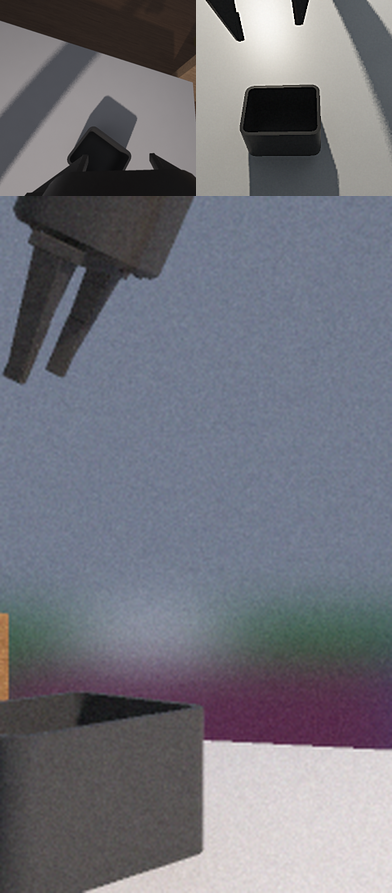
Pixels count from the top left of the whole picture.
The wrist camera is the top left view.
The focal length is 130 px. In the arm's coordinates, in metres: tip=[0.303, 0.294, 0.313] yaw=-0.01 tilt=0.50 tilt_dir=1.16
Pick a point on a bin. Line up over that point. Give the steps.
Bin: at (100, 152)
Spot straight below the gripper: (97, 152)
Gap right in the image ≈ 0.008 m
Gap up in the image ≈ 0.001 m
Image right, in the arm's axes = (cos(yaw), sin(yaw)) = (cos(-0.01), sin(-0.01)) = (1.000, -0.010)
Image up, in the arm's axes = (-sin(yaw), cos(yaw)) = (0.010, 1.000)
Move = gap right * image right + gap up * image up = 0.008 * (1.000, -0.010) + 0.001 * (0.010, 1.000) = (0.008, 0.001) m
New position = tip + move = (0.303, 0.294) + (0.008, 0.001) = (0.311, 0.295) m
Length of the move = sqrt(0.008^2 + 0.001^2) = 0.008 m
Lined up to begin with (within 0.02 m)? 0.008 < 0.02, so yes
